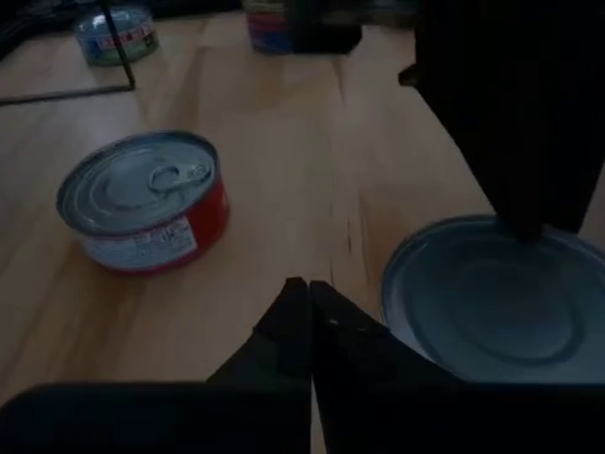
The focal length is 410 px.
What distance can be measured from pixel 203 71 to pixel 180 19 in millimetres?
177

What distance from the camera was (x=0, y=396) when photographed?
15.8 centimetres

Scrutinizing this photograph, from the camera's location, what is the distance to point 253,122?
0.990 ft

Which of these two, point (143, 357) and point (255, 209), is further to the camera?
point (255, 209)

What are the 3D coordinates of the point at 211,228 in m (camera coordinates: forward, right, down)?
(0.207, -0.047, 0.001)

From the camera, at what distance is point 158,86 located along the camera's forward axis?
0.366 metres

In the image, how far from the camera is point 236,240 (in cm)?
21.5

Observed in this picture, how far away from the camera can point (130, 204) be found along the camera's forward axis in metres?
0.197

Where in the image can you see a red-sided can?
(145,201)

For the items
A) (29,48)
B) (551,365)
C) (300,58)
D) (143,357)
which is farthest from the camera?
(29,48)

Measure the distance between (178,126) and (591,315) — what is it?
277mm

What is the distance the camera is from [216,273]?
0.199 m

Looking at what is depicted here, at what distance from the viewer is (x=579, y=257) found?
0.480ft

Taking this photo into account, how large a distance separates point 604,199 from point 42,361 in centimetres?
28.0

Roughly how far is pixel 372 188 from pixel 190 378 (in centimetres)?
14.1

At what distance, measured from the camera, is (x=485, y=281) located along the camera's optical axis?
14.4 cm

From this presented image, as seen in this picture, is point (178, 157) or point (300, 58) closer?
point (178, 157)

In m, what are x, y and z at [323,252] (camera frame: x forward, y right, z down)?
(0.204, 0.010, 0.013)
